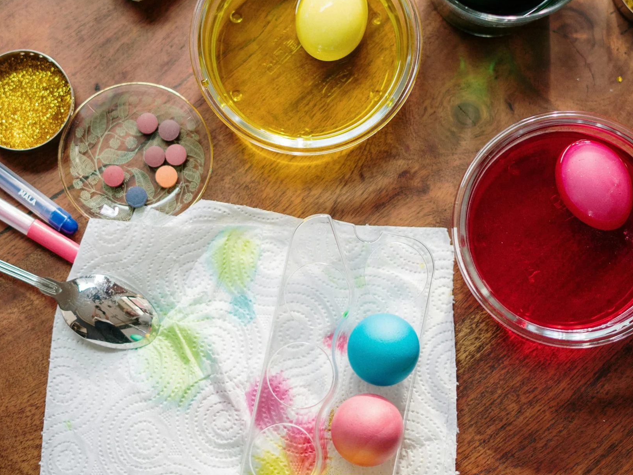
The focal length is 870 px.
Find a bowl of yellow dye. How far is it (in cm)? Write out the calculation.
Position in the image: (277, 58)
Opposite edges: (198, 4), (411, 89)
Apparent span = sqrt((411 - 198)^2 + (89 - 4)^2) = 229 px
Real span ≈ 14.5 cm
Distance from the camera = focal length * real span / apparent span = 870 * 14.5 / 229 = 55.1 cm
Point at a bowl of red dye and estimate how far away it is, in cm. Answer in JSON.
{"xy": [561, 247], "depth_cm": 53.1}
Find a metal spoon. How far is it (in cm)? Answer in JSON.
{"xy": [74, 297], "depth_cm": 52.1}
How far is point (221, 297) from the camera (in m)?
0.532
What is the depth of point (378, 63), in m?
0.545
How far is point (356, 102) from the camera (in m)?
0.544
